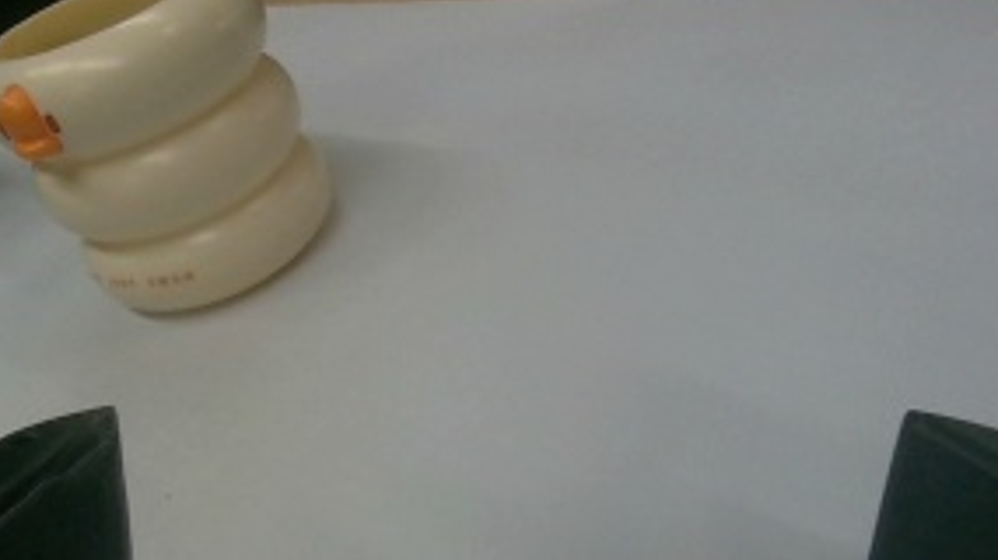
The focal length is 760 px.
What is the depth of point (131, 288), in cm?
27.9
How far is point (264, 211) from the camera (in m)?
0.271
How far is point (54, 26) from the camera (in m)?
0.271
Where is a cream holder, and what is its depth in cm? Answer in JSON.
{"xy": [134, 96], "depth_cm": 22.9}
